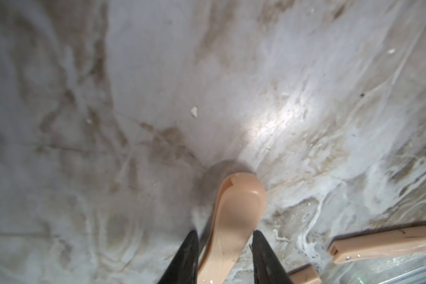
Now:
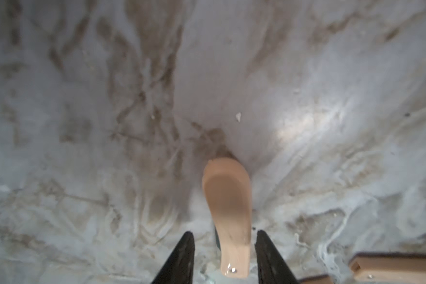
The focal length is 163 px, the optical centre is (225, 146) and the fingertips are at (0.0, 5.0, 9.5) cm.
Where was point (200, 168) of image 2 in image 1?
[160, 176]
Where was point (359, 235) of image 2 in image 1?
[334, 220]
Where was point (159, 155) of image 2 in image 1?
[106, 166]
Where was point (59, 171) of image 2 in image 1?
out of view
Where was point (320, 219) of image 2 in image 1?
[296, 211]
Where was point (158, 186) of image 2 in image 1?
[113, 203]
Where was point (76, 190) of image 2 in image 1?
[2, 225]
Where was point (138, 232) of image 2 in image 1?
[98, 260]
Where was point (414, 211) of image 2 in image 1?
[378, 188]
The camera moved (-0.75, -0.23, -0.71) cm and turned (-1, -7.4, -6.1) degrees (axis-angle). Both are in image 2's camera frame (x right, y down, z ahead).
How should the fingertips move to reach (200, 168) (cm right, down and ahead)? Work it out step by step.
Match in image 1: (160, 176)
Lens distortion: small
With the camera's turn undone = (160, 176) rotated by (1, 7.4, 6.1) degrees = (181, 166)
Shift in x = 181 - 200 = -19 px
Pixels from centre = 181 - 225 = -44 px
Depth = (focal length × move right - pixels from centre × move ahead) / shift = (163 × (-0.75) - (-44) × (-0.71)) / (-19) = (-122.25 - 31.24) / (-19) = -153.49 / (-19) = 8.1 cm
Right of the camera = (x - centre x) × depth / focal length = (200 - 225) × 8.1 / 163 = -1.2 cm
Down from the camera = (y - centre y) × depth / focal length = (168 - 146) × 8.1 / 163 = 1.1 cm
From the fingertips = (right, down, depth) - fingertips = (-1.2, 1.1, 8.1) - (0.0, 5.0, 9.5) = (-1.2, -3.9, -1.4) cm
Would closing now pinch that exact spot? no
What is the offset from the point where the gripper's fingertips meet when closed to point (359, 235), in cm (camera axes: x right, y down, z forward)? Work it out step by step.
Match in image 1: (334, 220)
Lens distortion: small
With the camera's turn undone = (334, 220) rotated by (1, 7.4, 6.1) degrees = (357, 237)
Shift in x = 357 - 359 = -2 px, too small to triangulate
Depth by eye ≈ 10.4 cm
Right of the camera ≈ 8.6 cm
Down from the camera ≈ 5.3 cm
From the fingertips = (right, down, depth) - fingertips = (8.6, 5.3, 10.4) - (0.0, 5.0, 9.5) = (8.6, 0.3, 0.9) cm
Would closing now pinch that exact spot? no
